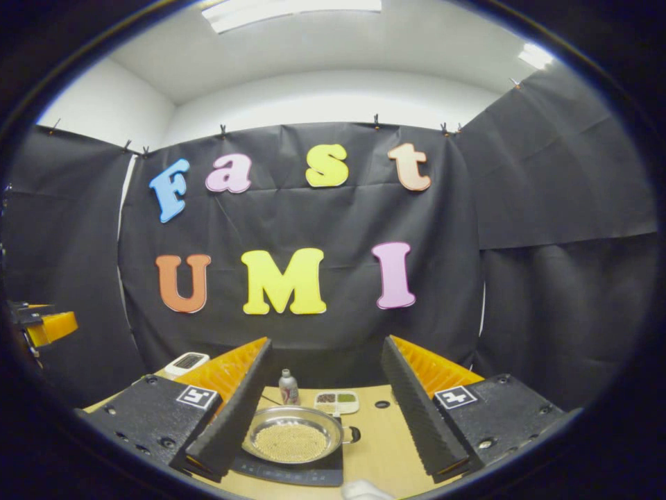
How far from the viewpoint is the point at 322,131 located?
1041 mm

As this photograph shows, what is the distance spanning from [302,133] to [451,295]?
3.767ft

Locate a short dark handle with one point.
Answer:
(354, 435)

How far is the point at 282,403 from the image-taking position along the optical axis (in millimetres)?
635

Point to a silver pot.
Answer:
(294, 436)

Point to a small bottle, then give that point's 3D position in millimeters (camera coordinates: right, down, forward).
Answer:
(288,387), at (-144, 515, 596)

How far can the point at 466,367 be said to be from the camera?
0.77m

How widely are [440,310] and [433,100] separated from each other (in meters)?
1.57

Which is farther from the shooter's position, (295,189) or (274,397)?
(295,189)

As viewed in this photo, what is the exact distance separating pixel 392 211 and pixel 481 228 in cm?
42.3

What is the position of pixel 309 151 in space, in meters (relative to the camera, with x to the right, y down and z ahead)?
(-0.112, -0.560, 1.012)

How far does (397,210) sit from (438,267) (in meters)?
0.33

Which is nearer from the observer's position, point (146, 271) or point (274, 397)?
point (274, 397)

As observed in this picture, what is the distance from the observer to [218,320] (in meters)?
0.86

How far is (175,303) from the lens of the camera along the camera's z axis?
0.86 metres

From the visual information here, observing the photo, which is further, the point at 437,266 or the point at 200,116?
the point at 200,116

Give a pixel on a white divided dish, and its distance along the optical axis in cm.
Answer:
[337, 401], 64.0 cm

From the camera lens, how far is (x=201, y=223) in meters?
0.93

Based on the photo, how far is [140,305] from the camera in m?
0.83

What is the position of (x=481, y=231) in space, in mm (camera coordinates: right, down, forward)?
(661, -96, 829)

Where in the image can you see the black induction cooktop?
(303, 476)

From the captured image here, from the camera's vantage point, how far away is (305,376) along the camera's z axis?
84.4 centimetres
